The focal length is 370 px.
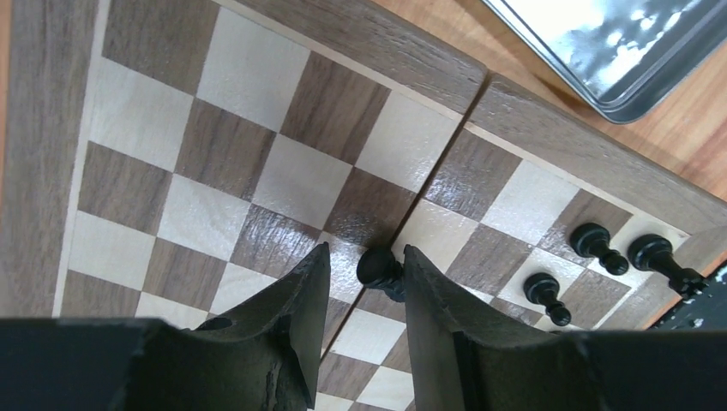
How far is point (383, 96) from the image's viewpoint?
12.8 centimetres

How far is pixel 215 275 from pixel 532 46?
0.158 metres

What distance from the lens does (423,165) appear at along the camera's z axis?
0.462 feet

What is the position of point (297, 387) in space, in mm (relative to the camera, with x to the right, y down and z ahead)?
(-15, 38, 78)

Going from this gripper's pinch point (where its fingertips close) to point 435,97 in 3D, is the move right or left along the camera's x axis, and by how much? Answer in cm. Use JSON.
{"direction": "right", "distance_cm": 2.4}

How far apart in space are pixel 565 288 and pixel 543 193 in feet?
0.179

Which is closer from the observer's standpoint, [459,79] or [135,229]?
[459,79]

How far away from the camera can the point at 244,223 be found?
14.8 cm

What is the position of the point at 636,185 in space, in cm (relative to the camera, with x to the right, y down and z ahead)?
(10.9, -1.0, 15.1)

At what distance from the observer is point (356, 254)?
15.8cm

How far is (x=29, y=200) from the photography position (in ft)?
0.456

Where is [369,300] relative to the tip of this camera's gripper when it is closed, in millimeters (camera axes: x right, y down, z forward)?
(1, 24, 20)

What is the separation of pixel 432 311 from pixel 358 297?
87mm

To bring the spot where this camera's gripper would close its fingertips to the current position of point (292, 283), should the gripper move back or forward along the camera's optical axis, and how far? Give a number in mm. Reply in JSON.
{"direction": "back", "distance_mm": 48}

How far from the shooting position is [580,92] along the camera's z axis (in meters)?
0.146

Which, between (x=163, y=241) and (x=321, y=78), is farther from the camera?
(x=163, y=241)

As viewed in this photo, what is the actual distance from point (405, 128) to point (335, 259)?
0.205 feet

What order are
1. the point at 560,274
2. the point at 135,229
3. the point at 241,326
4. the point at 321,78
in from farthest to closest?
the point at 560,274
the point at 135,229
the point at 321,78
the point at 241,326

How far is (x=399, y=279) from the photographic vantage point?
15.2 centimetres

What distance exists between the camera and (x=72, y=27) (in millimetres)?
114

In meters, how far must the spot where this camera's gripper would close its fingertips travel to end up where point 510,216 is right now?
0.061

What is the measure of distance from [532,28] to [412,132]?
64 mm

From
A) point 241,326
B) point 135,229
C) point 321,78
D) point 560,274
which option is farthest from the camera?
point 560,274

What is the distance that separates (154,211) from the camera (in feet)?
0.472

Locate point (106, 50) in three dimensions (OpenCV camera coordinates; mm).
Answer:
(-84, -51, 117)

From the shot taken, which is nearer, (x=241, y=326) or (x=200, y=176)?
(x=241, y=326)

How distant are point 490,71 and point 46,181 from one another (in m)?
0.167
